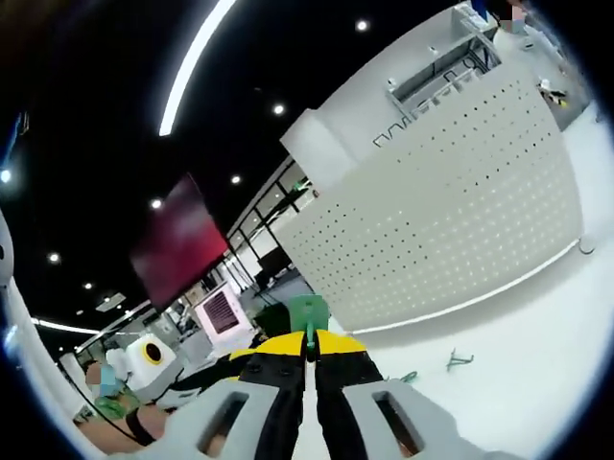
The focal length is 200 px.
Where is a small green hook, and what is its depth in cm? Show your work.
Location: (309, 311)
Endpoints: (289, 325), (329, 317)
Size in pixels = √((329 − 289)² + (325 − 317)²) = 41 px
Actual size ≈ 2.6 cm
Depth = focal length × actual size ÷ size in pixels = 200 × 2.6 ÷ 41 = 12.7 cm
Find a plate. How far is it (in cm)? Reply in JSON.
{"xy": [441, 230], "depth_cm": 31.3}
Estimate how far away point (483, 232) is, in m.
0.27
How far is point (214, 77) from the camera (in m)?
1.57
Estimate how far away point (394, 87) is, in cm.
153.0
